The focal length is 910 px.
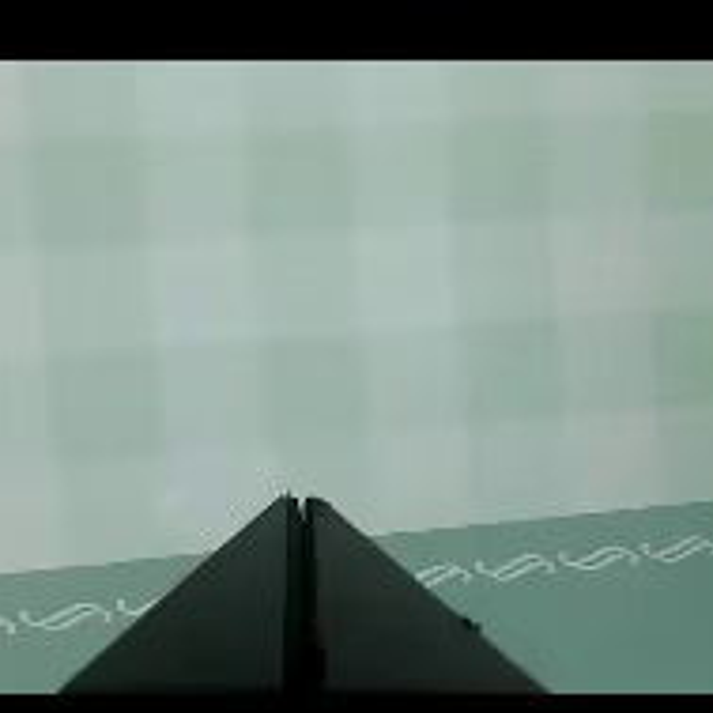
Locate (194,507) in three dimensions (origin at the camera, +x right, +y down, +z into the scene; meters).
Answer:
(-0.062, 0.057, 0.341)

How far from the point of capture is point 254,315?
34.6 centimetres

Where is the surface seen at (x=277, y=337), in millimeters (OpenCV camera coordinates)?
(-30, -7, 347)

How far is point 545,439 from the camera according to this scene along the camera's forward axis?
36.5 cm

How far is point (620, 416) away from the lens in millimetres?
371

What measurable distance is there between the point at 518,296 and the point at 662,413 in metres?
0.077

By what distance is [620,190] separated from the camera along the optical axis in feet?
1.224

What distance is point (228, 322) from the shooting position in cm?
34.4

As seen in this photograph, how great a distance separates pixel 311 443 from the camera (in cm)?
34.9

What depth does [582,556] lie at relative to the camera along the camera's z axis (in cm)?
36.7

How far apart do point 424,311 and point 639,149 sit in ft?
0.364

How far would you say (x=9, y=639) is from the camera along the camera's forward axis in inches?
12.96

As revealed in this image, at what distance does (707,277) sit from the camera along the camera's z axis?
37.9cm

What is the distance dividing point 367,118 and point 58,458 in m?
0.175

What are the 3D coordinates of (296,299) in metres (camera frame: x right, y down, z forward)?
(-0.023, -0.022, 0.349)

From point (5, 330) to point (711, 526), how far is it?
290 millimetres

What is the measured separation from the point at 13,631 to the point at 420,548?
158 millimetres

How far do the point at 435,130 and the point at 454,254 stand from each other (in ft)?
0.162
